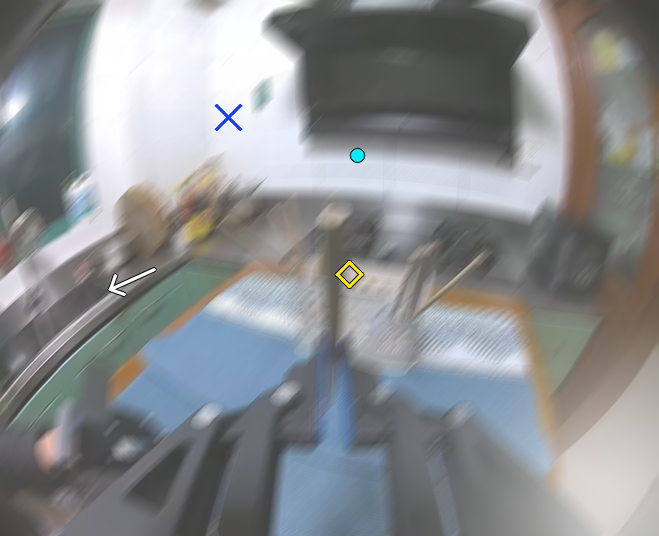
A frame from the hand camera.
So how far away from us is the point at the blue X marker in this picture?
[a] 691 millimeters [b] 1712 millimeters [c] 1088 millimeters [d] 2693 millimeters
c

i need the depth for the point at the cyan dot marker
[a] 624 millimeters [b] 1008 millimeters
b

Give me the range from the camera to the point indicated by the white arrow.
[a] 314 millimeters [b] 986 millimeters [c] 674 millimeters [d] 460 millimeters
c

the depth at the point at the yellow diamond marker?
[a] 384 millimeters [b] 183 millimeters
a

